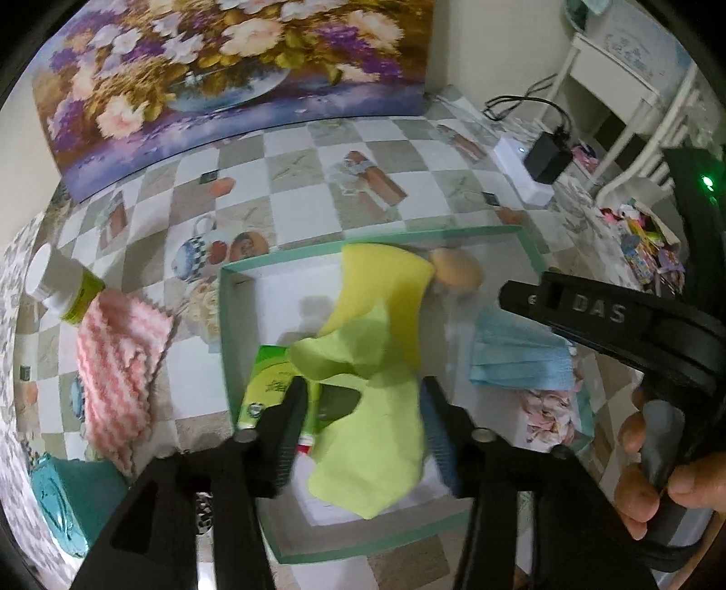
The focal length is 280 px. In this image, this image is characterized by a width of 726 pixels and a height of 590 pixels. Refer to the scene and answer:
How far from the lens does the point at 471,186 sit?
297 millimetres

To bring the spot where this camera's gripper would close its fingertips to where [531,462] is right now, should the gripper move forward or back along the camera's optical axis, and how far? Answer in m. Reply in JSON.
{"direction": "back", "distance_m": 0.069}

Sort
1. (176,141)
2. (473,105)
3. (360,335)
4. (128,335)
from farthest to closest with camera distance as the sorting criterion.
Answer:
1. (473,105)
2. (176,141)
3. (128,335)
4. (360,335)

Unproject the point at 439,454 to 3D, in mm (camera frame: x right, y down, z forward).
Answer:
(26, 47, 81)

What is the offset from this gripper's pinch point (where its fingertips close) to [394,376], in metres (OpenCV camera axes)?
(0.018, 0.000, 0.016)

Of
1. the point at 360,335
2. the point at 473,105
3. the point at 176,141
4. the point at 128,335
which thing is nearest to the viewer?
the point at 360,335

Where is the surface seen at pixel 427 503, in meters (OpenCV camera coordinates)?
(0.052, 0.152, 0.177)

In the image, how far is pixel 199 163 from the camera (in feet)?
0.912

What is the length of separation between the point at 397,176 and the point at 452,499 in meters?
0.326

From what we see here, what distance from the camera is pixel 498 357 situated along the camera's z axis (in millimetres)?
198

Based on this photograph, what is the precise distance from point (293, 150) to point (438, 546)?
43.5cm

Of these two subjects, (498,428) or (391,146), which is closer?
(498,428)

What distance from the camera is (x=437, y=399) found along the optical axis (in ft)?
0.324

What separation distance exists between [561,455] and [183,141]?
18.53 inches

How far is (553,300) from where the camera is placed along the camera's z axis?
9.6 cm

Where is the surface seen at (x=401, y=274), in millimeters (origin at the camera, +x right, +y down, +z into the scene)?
(30, -28, 208)

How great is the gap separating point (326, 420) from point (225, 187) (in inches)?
10.42

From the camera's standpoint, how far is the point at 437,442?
85 millimetres

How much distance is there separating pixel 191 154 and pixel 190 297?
229mm

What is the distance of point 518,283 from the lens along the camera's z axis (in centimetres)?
14.8

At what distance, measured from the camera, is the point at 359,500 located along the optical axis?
0.520 feet

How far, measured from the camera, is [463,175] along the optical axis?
0.303 metres

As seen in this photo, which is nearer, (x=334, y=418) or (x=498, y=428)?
(x=334, y=418)

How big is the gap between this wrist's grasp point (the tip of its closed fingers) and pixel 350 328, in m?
0.048

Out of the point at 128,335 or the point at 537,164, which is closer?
the point at 128,335

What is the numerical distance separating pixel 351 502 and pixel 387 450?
0.055 meters

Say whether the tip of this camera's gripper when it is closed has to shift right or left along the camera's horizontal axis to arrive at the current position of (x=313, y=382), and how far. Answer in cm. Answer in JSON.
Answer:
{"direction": "left", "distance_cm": 3.0}
